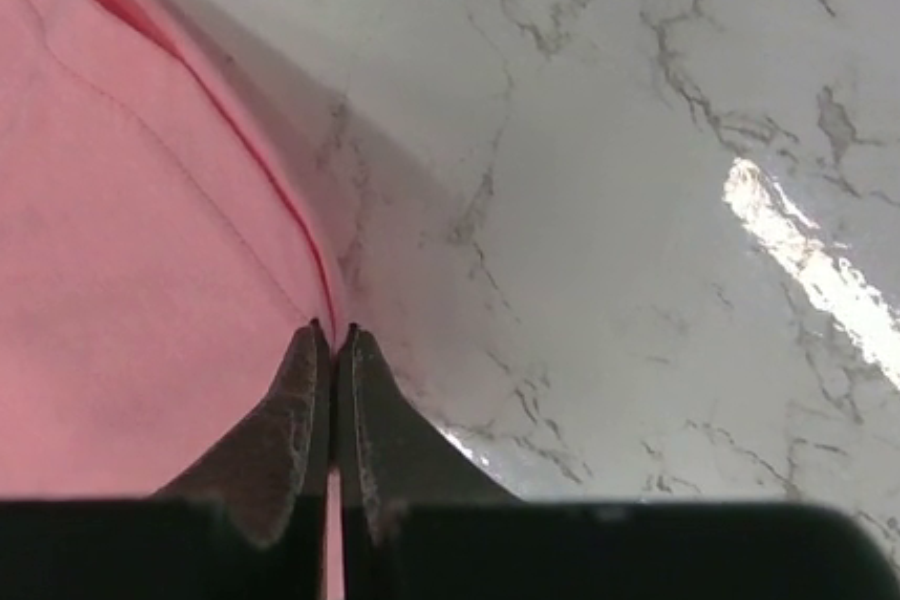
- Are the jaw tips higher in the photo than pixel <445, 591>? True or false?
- True.
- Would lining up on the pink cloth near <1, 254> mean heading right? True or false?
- false
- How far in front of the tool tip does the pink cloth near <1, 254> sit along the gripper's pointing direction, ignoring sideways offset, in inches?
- Estimated 1.9 inches.
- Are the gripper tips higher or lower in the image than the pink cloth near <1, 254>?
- The gripper tips are lower in the image.
